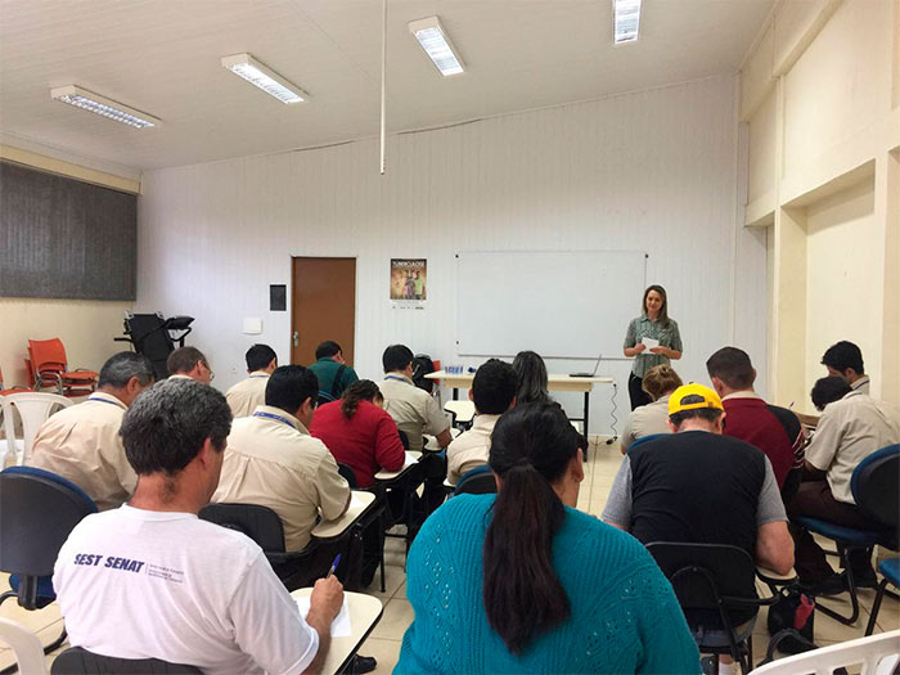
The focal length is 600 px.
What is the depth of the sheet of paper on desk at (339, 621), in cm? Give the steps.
Edges: (300, 614), (350, 619)
True size ≈ 12.4 cm
Apparent size = √((350 − 300)² + (619 − 614)²) = 50 px
Depth = focal length × true size / apparent size = 600 × 12.4 / 50 = 148.8 cm
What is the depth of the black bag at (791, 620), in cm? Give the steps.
Edges: (791, 589), (791, 653)
True size ≈ 28.0 cm
Apparent size = 653 − 589 = 64 px
Depth = focal length × true size / apparent size = 600 × 28.0 / 64 = 262.5 cm
